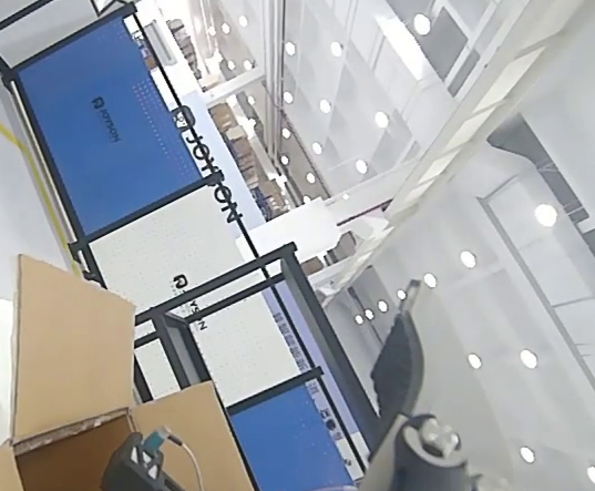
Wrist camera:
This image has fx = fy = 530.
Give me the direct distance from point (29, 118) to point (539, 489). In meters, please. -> 7.245 m
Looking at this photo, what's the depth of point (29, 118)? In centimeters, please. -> 380.9 cm
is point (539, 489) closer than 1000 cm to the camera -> yes
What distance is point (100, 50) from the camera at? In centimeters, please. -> 397.4 cm
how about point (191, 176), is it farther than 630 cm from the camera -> no
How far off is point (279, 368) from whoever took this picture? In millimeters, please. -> 3293 mm
